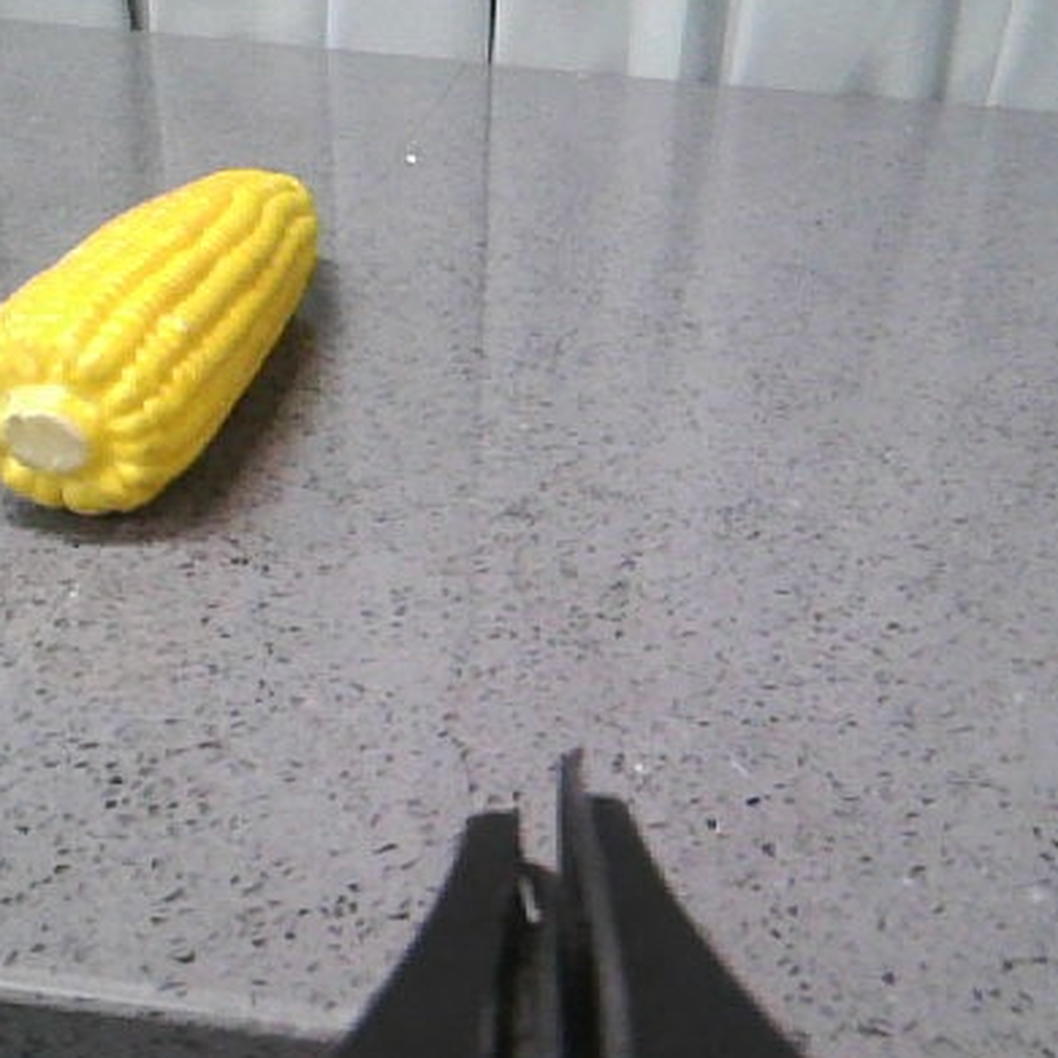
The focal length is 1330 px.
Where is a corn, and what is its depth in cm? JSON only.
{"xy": [109, 370], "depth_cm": 26.9}
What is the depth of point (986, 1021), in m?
0.193
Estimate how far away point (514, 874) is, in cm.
9.9
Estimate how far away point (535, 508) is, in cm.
31.0
